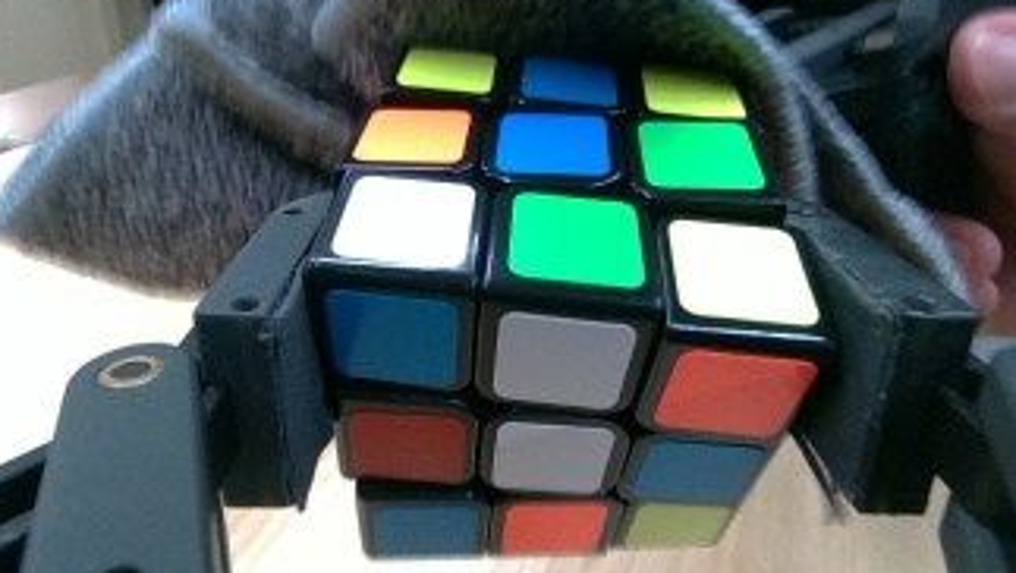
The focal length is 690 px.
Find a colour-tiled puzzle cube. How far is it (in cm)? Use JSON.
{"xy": [577, 335], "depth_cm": 7.7}
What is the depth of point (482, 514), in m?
0.10
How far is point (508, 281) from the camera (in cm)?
7.6
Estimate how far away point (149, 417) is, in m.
0.06
